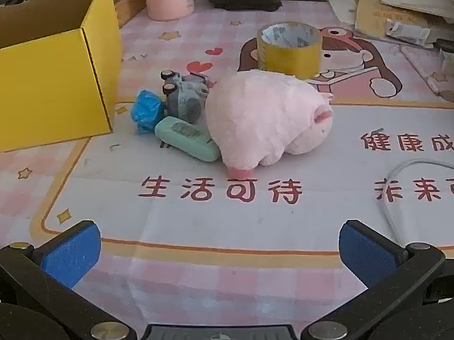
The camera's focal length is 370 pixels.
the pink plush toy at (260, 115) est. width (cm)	10
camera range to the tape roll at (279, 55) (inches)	17
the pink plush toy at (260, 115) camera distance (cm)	28
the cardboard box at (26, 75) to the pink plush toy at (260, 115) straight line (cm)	22
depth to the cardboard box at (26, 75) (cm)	32
